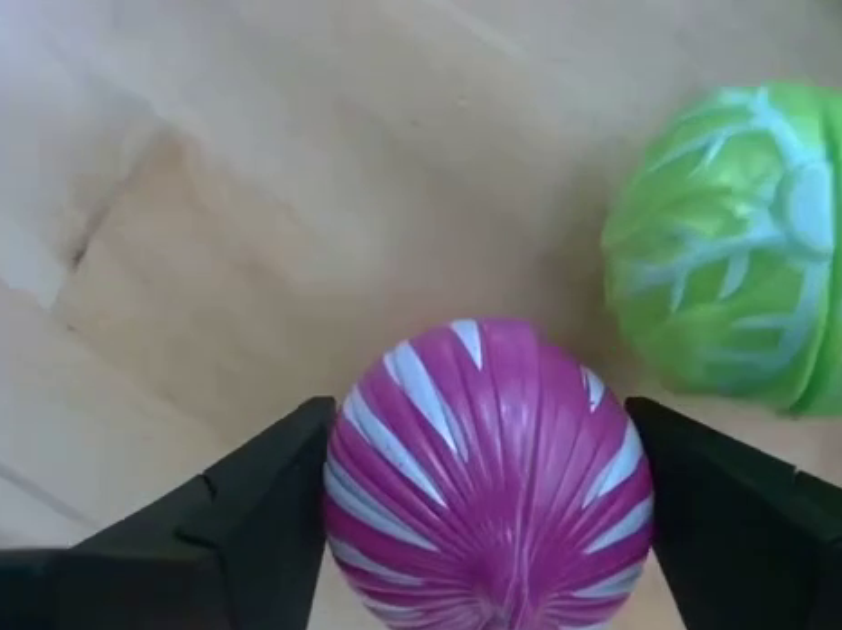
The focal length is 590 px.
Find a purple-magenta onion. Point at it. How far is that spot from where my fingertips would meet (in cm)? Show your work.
Where the fingertips would meet: at (499, 427), depth ≈ 10.9 cm
Purple-magenta onion: at (486, 473), depth ≈ 7.4 cm
Ahead = object depth − fingertip depth = 7.4 − 10.9 = -3.5 cm
Right of the fingertips ≈ -0.5 cm
Down from the fingertips ≈ 0.0 cm
Straight-line distance = √(ahead² + right² + down²) = √((-3.5)² + (-0.5)² + 0.0²) = 3.5 cm
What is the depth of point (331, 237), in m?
0.110
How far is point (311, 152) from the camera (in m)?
0.107
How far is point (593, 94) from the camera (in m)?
0.106
